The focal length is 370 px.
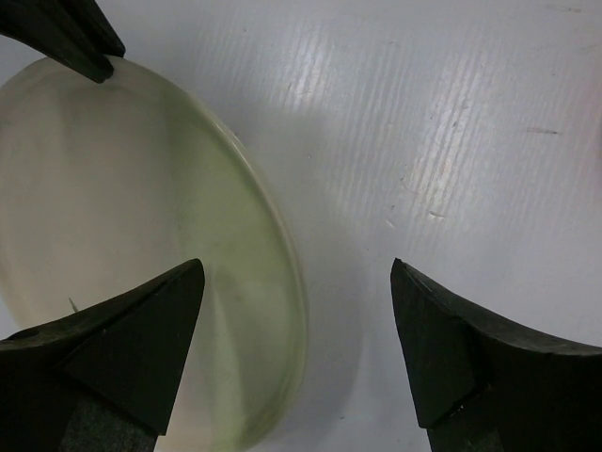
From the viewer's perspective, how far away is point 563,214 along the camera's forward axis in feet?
0.609

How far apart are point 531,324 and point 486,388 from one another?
14.5cm

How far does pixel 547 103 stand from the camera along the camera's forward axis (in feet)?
0.621

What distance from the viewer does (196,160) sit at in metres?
0.153

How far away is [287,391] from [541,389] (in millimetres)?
139

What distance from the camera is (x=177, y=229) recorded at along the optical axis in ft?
0.552

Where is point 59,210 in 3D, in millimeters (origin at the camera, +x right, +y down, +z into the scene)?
(-128, -7, 189)

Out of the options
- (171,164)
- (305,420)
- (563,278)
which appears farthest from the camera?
(305,420)

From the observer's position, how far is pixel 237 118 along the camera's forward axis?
0.226 m

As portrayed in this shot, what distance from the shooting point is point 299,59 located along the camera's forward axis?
8.62 inches

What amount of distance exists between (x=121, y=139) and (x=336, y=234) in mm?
117

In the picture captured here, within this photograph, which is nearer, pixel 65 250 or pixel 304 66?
pixel 65 250

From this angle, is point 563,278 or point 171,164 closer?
point 171,164

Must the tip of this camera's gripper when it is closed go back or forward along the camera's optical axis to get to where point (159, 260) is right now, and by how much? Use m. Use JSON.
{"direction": "forward", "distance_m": 0.029}

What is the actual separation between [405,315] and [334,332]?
0.089m

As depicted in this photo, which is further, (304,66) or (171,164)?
(304,66)

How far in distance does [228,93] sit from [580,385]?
0.734 feet

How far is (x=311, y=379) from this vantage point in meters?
0.209

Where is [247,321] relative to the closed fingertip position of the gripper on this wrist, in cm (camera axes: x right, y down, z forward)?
(-2.2, 2.6, 2.0)

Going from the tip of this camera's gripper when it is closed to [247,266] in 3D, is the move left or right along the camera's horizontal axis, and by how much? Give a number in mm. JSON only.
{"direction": "left", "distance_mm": 21}

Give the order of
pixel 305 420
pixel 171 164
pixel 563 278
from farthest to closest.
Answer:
1. pixel 305 420
2. pixel 563 278
3. pixel 171 164

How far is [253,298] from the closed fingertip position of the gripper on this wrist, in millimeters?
28

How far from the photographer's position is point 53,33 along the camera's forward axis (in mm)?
126

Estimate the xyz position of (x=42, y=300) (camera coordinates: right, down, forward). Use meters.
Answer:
(-0.154, 0.045, 0.213)

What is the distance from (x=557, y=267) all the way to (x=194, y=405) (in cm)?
20.2

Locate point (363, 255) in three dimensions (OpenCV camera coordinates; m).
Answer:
(0.031, 0.018, 0.206)

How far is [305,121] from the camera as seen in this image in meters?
0.217
